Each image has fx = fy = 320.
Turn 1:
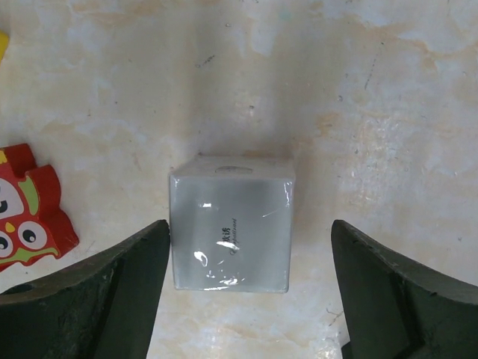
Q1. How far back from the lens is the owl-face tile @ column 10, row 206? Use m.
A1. 0.191 meters

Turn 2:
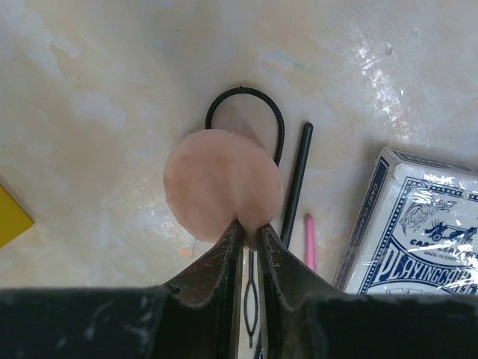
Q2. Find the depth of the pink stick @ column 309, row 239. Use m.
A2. 0.154 meters

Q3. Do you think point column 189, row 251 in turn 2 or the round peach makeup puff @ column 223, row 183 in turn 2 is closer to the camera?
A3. the round peach makeup puff @ column 223, row 183 in turn 2

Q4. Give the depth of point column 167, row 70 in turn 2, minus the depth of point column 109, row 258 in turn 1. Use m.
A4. 0.038 meters

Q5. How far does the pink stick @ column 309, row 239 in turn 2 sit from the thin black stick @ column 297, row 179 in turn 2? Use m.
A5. 0.032 meters

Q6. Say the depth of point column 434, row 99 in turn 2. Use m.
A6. 0.125 meters

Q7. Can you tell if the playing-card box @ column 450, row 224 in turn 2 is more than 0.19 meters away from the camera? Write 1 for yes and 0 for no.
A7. 0

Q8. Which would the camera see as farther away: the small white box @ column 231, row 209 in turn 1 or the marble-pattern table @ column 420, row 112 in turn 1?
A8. the marble-pattern table

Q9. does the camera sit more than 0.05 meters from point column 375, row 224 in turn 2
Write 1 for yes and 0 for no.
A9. 1

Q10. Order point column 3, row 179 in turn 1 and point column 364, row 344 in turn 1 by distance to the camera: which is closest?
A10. point column 364, row 344 in turn 1

